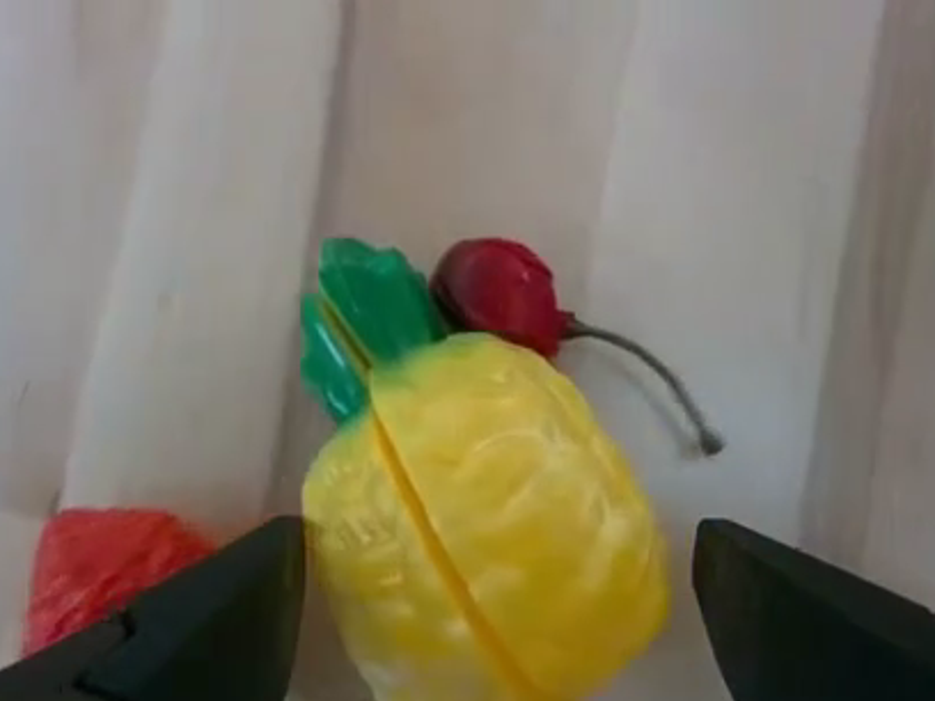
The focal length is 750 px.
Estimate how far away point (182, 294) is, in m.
0.140
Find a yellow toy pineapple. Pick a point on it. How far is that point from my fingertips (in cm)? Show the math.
Where the fingertips would meet: pixel (503, 550), depth ≈ 11.0 cm
Yellow toy pineapple: pixel (486, 541), depth ≈ 9.1 cm
Forward = object depth - fingertip depth = 9.1 - 11.0 = -1.9 cm
Right of the fingertips ≈ -0.4 cm
Down from the fingertips ≈ -0.4 cm
Distance = √(forward² + right² + down²) = √((-1.9)² + (-0.4)² + (-0.4)²) = 2.0 cm
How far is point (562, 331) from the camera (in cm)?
12.8
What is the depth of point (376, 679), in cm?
10.1
